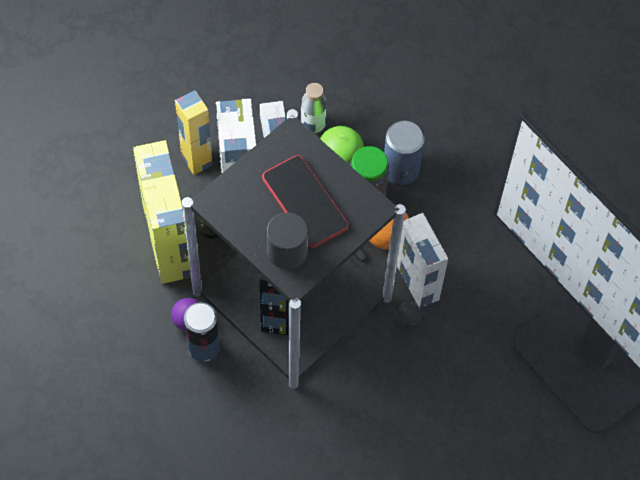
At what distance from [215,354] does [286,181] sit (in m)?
0.380

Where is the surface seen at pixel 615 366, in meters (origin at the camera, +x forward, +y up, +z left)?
(2.670, -0.212, -0.496)

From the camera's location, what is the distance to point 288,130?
2484 millimetres

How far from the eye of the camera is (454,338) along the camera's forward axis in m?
2.697

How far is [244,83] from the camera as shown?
2.910 m

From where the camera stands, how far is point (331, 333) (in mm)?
2680

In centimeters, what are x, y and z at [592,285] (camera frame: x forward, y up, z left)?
(248.4, -7.1, -42.5)

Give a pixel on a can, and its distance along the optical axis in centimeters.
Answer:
(202, 332), 255.1 centimeters

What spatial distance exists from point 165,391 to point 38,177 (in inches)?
18.42

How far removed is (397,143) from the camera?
272.1 centimetres

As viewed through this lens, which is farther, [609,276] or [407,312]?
[407,312]

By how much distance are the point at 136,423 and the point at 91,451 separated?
0.086 meters

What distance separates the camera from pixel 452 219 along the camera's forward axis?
2.796m

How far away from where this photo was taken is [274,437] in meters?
2.613

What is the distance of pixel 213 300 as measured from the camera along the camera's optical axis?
2702mm

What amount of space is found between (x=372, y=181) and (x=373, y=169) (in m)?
0.022

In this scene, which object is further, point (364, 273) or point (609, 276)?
point (364, 273)
